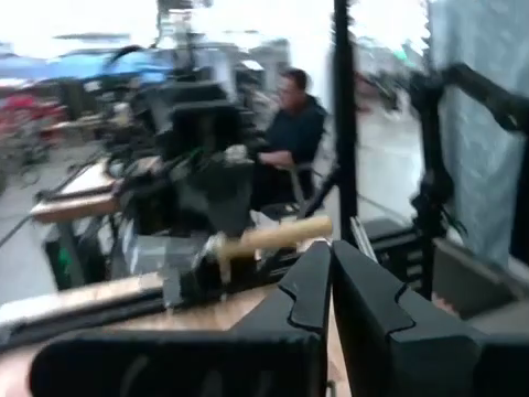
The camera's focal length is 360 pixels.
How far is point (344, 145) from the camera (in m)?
0.774
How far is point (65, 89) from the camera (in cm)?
417.3
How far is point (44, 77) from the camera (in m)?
4.123
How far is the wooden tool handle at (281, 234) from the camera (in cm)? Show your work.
Physical span ≈ 9.9 cm
Edge pixels: (217, 251), (330, 223)
Span in the image = sqrt((330 - 217)^2 + (251 - 223)^2) = 116 px
Distance = focal length * physical span / span in the image = 360 * 9.9 / 116 = 30.7 cm
